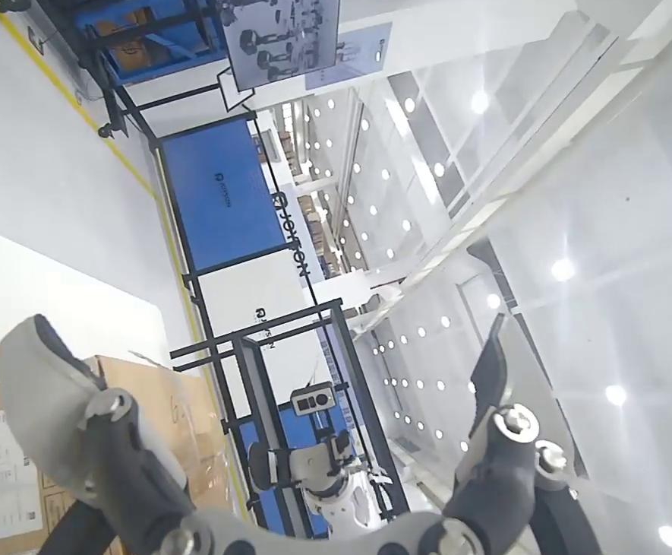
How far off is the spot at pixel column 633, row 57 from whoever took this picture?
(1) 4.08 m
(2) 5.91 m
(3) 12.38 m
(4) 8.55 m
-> 1
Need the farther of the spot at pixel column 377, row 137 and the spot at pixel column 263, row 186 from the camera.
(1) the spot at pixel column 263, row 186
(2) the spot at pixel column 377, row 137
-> 2
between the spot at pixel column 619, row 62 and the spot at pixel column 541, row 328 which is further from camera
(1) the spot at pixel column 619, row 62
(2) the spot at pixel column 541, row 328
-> 2
